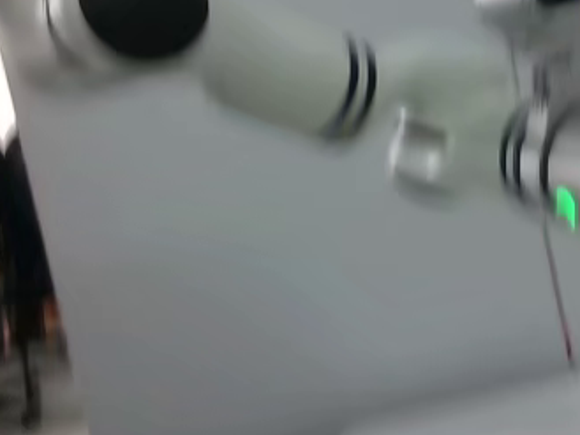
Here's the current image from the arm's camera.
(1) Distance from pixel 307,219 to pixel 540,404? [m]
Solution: I'd say 0.240 meters.
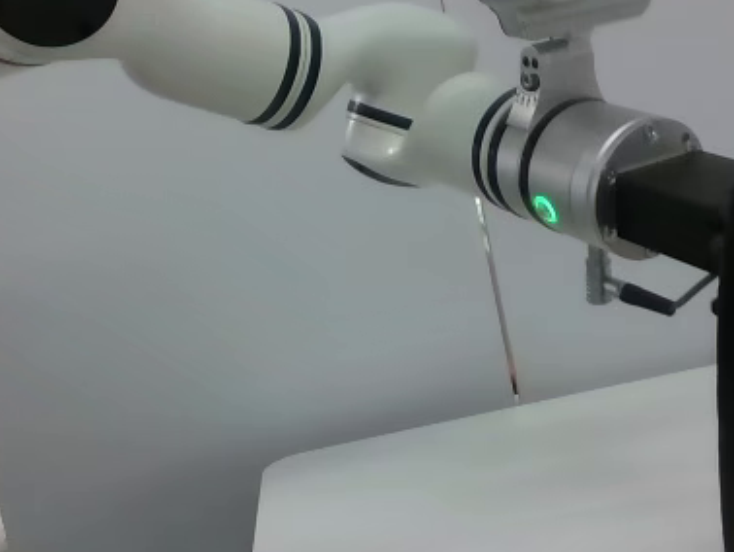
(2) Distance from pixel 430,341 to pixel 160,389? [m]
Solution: I'd say 0.203 meters.
